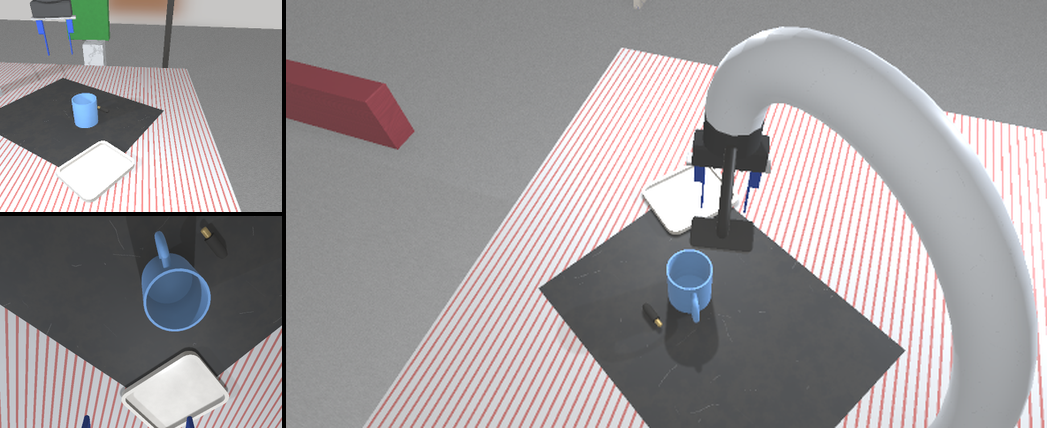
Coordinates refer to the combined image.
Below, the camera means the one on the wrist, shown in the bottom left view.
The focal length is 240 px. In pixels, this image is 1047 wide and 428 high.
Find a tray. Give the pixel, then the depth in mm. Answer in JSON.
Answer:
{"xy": [175, 392], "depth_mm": 451}

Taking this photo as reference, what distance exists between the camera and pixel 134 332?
1.294ft

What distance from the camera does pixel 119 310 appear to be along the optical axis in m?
0.377

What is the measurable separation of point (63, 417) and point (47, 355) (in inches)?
5.82

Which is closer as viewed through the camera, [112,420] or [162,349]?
[162,349]

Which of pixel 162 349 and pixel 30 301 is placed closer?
pixel 30 301

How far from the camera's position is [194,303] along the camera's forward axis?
32.3cm

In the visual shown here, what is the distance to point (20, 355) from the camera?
409mm

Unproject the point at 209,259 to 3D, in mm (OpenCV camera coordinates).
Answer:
(97, -89, 345)

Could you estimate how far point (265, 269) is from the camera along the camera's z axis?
354 millimetres

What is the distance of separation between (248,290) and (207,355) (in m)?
0.128

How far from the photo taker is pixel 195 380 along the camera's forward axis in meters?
0.439

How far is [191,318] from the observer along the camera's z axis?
30.3 centimetres

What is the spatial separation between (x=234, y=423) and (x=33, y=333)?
0.426 m

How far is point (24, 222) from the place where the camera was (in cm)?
31.7

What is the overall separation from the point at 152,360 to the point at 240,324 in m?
0.157

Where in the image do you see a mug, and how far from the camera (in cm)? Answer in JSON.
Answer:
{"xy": [173, 290], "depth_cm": 36.0}

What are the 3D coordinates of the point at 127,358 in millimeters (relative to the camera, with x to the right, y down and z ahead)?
(-24, 64, 417)
